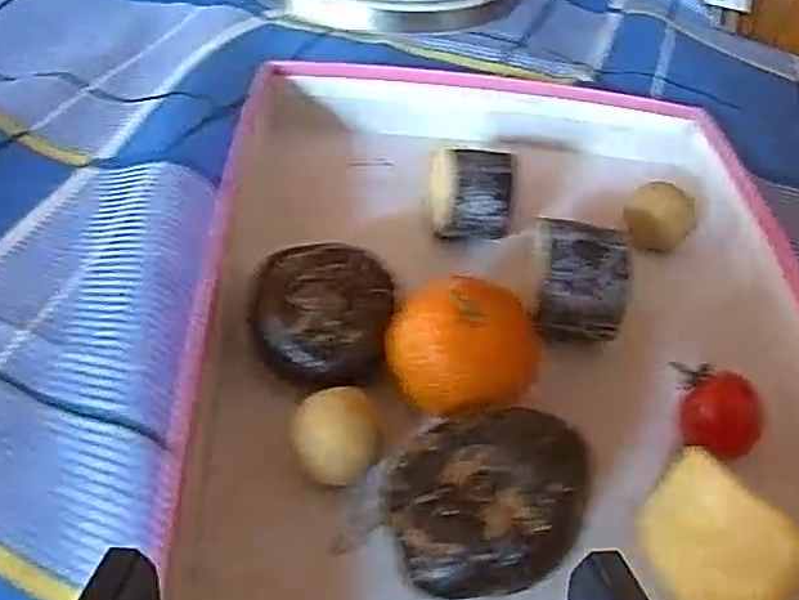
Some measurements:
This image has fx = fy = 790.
width of the dark brown fruit at 484,498 in mm? Leave out the unit.
46

Is the orange at 463,341 or is the dark brown fruit at 484,498 the farther one from the camera?
orange

